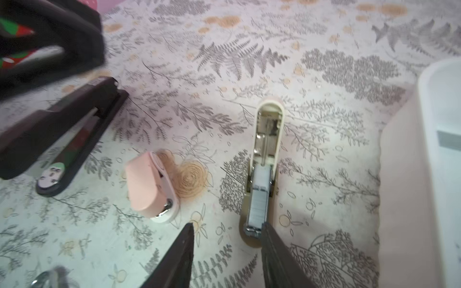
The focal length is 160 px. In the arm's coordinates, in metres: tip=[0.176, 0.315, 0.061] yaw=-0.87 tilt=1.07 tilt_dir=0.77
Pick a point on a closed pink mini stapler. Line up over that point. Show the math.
Closed pink mini stapler: pixel (149, 184)
Where the gripper would land: (234, 240)
Offset right in the picture ≈ -0.063 m
Offset up in the picture ≈ 0.034 m
Picture right, in the arm's axes = (cos(yaw), sin(yaw)) = (cos(-0.87), sin(-0.87)) = (0.645, -0.764)
Picture up, in the arm's axes = (-sin(yaw), cos(yaw)) = (0.764, 0.645)
Move = offset right × picture right + offset up × picture up = -0.063 × (0.645, -0.764) + 0.034 × (0.764, 0.645) = (-0.015, 0.070) m
New position = tip + move = (0.176, 0.315) + (-0.015, 0.070) = (0.161, 0.385) m
Length of the move = √((-0.015)² + 0.070²) = 0.072 m
Lined up already (within 0.02 m)? 0.072 ≥ 0.02, so no
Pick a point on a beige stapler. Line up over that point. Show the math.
Beige stapler: pixel (266, 139)
Where the gripper would land: (234, 240)
Offset right in the picture ≈ 0.033 m
Offset up in the picture ≈ 0.061 m
Picture right, in the arm's axes = (cos(yaw), sin(yaw)) = (cos(-0.87), sin(-0.87)) = (0.645, -0.764)
Picture up, in the arm's axes = (-sin(yaw), cos(yaw)) = (0.764, 0.645)
Move = offset right × picture right + offset up × picture up = 0.033 × (0.645, -0.764) + 0.061 × (0.764, 0.645) = (0.068, 0.014) m
New position = tip + move = (0.176, 0.315) + (0.068, 0.014) = (0.244, 0.329) m
Length of the move = √(0.068² + 0.014²) = 0.069 m
Lined up already (within 0.02 m)? 0.069 ≥ 0.02, so no
